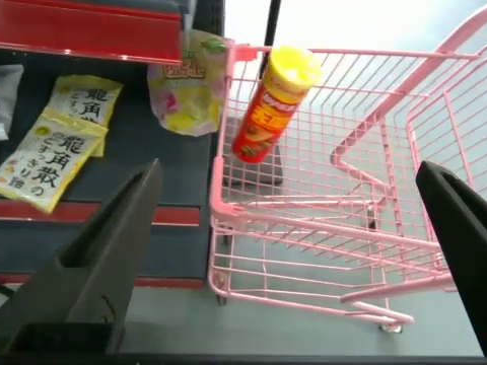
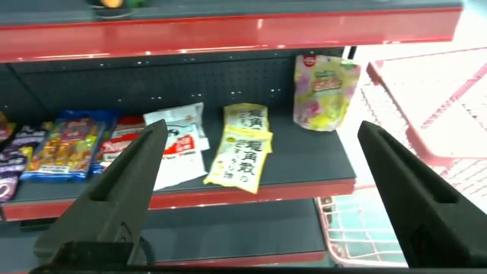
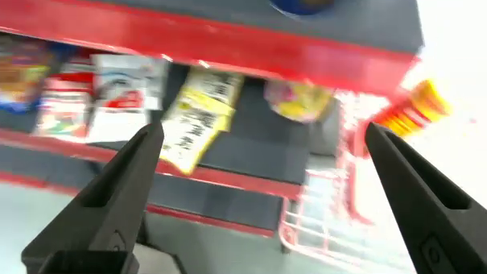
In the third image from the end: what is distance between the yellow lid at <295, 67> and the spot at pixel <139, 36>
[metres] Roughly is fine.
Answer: approximately 0.20 m
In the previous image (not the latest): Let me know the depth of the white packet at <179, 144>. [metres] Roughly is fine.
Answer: approximately 0.65 m
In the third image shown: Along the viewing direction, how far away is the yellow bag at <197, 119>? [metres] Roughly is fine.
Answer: approximately 0.62 m
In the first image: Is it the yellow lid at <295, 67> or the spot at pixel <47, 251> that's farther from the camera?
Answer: the spot at pixel <47, 251>
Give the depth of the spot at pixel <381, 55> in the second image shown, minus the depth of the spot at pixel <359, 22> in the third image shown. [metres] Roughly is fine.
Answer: 0.40 m
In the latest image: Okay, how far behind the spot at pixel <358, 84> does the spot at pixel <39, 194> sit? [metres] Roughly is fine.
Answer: approximately 0.82 m
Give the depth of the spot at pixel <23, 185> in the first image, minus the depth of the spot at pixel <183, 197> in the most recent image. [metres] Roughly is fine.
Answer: -0.36 m
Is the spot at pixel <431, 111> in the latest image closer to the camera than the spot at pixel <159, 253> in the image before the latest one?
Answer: yep
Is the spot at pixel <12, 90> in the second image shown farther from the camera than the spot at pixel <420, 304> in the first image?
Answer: nope
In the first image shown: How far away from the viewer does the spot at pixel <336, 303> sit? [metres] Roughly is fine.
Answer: approximately 1.04 m
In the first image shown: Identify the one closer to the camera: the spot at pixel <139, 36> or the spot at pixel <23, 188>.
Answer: the spot at pixel <139, 36>
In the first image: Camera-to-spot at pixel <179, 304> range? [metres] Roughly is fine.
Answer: approximately 1.03 m
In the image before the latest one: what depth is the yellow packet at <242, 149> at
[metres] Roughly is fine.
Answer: approximately 0.66 m
